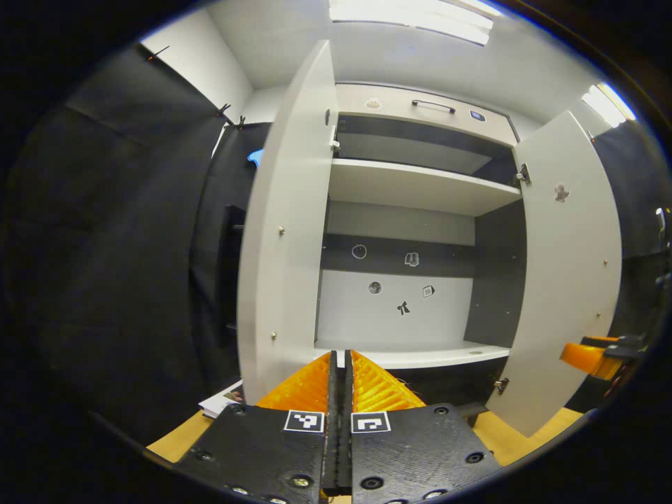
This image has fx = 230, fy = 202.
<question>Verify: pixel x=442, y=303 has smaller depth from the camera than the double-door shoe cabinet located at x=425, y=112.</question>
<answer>No</answer>
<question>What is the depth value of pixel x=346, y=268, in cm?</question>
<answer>Roughly 41.3 centimeters</answer>
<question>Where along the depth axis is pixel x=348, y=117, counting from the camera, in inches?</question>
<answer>Roughly 11.3 inches</answer>
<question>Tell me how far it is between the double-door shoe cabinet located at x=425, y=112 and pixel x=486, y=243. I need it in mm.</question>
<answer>Roughly 292 millimeters</answer>
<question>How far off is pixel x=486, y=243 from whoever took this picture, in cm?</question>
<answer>Roughly 35.8 centimeters</answer>
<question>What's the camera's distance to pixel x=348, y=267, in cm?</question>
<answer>Roughly 41.4 centimeters</answer>
